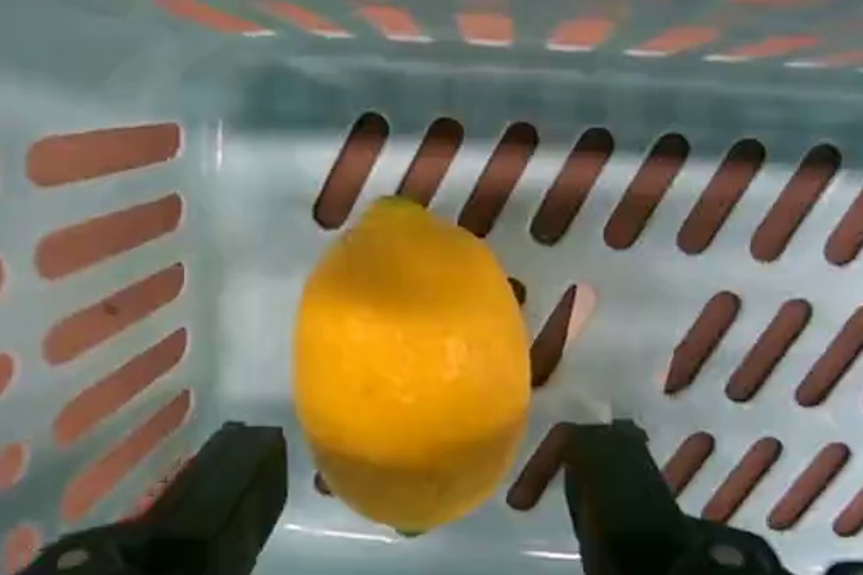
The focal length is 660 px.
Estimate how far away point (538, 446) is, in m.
0.215
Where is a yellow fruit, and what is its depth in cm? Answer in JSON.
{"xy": [413, 384], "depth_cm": 14.6}
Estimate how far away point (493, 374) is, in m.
0.153
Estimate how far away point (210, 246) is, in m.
0.193
